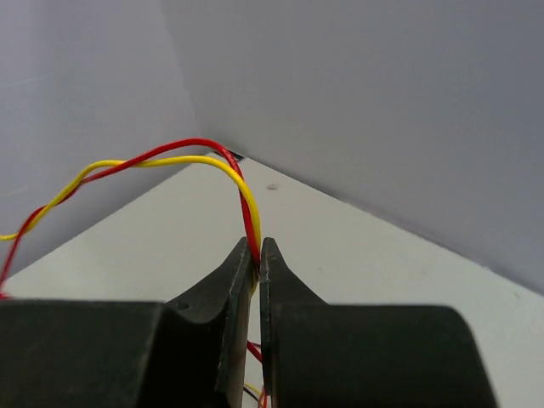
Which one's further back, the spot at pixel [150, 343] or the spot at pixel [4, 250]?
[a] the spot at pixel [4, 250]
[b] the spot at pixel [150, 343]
a
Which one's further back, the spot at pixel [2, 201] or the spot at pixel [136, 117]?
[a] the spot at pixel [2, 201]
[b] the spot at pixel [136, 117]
b
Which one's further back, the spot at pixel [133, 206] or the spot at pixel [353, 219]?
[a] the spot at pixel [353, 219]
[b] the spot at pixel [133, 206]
b
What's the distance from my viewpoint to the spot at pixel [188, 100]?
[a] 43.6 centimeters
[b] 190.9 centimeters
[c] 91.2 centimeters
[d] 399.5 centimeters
c
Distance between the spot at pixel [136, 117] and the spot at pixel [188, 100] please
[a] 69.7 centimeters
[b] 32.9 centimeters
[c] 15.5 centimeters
c
